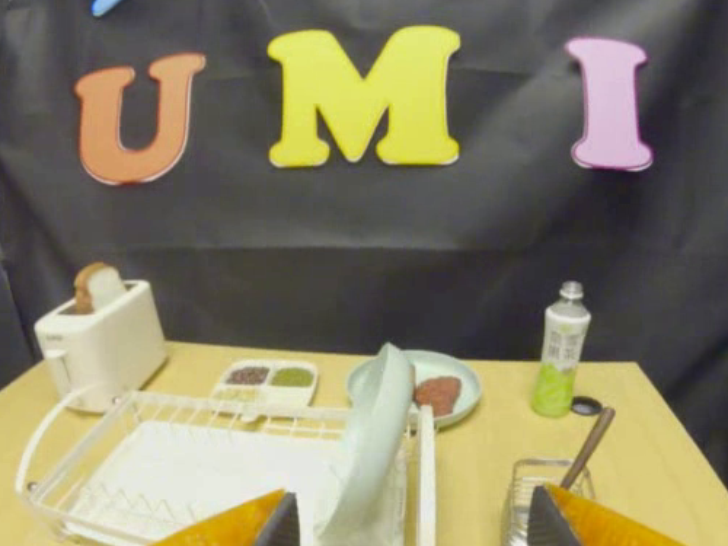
depth from camera for pixel (25, 328)
In inches, please. Answer: 37.2 in
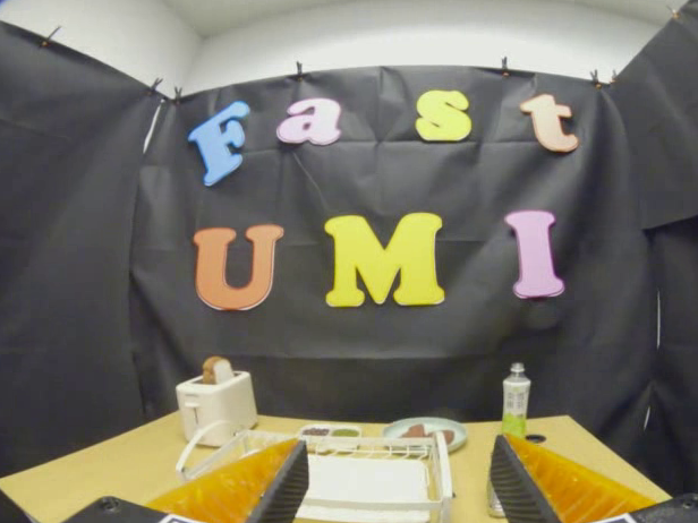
depth from camera for pixel (464, 391)
In inches, please. Answer: 37.5 in
